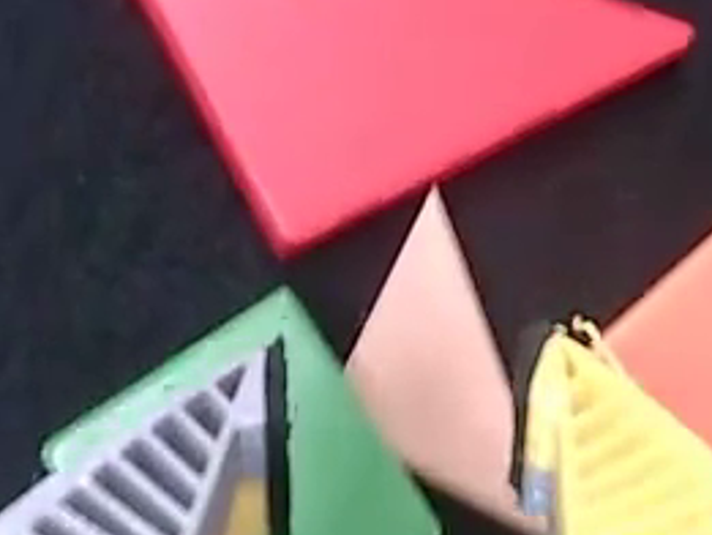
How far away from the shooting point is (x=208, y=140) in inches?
6.52

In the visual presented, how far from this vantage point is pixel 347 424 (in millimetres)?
147

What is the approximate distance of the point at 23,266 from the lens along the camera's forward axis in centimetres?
15.8

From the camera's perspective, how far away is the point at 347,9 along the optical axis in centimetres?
16.6

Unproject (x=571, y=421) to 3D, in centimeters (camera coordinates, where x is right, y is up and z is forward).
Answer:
(2.0, -1.4, 11.8)

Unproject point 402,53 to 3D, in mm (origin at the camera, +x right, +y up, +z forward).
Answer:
(6, 29, 166)

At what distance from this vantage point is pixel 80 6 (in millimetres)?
166

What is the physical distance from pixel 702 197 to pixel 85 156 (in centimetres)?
8.6

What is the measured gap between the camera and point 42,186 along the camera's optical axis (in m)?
0.161

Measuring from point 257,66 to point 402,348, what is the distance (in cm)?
4.2

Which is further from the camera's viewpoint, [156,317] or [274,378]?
[156,317]

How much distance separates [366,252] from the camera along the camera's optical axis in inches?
6.53

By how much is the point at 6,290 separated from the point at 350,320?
0.145 feet

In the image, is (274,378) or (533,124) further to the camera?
(533,124)

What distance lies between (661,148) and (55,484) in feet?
0.346

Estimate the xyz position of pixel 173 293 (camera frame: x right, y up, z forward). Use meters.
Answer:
(-0.024, -0.003, 0.161)

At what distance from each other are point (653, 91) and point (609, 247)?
2.4 cm

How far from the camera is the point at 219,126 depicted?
0.531 feet

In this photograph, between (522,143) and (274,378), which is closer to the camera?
(274,378)

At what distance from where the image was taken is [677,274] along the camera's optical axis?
0.165 meters
